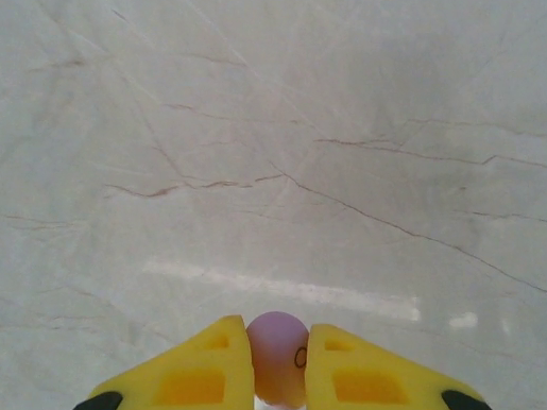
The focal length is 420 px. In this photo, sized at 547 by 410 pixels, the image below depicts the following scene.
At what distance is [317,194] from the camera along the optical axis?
0.440 feet

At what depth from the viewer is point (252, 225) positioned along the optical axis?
143mm

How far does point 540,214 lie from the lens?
4.64 inches

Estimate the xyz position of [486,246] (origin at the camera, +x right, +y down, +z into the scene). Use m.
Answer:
(0.064, 0.012, 0.124)

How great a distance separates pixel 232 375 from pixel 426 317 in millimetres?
88

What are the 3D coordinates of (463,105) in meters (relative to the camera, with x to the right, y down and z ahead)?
(0.053, -0.028, 0.115)

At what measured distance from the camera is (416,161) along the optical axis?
0.404 feet

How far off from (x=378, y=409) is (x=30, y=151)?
157 mm

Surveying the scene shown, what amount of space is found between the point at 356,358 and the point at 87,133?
0.125 m

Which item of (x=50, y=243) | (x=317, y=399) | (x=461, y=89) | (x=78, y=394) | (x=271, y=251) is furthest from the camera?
(x=78, y=394)

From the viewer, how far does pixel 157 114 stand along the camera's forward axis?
5.56 inches

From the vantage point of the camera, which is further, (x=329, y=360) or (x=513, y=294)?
(x=513, y=294)

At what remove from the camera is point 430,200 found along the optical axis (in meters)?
0.125

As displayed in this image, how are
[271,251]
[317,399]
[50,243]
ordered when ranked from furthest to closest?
[50,243], [271,251], [317,399]

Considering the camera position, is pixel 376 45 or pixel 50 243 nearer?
pixel 376 45

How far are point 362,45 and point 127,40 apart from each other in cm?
7.7

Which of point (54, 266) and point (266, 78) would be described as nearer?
point (266, 78)

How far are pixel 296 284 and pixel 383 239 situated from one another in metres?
0.034

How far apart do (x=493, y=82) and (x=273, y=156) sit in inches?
2.62

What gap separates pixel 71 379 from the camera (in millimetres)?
189

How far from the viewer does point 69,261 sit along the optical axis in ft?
0.558

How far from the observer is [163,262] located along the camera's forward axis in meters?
0.158

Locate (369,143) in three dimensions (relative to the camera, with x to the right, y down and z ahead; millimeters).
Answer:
(29, -18, 125)
